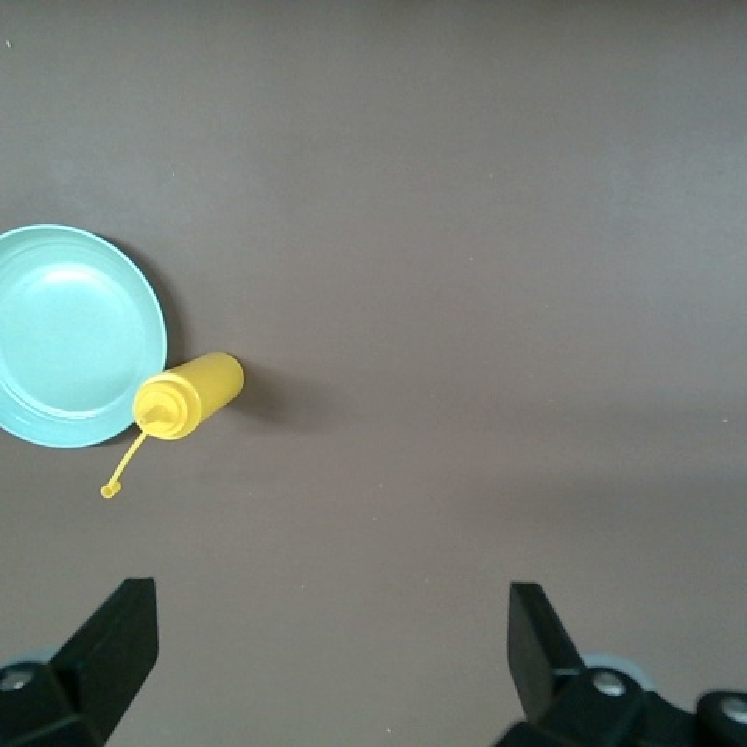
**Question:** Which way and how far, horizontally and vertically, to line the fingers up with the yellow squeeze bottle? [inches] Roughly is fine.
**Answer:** Left: 5 inches, up: 1 inch

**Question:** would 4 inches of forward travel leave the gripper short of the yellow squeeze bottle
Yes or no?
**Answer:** Yes

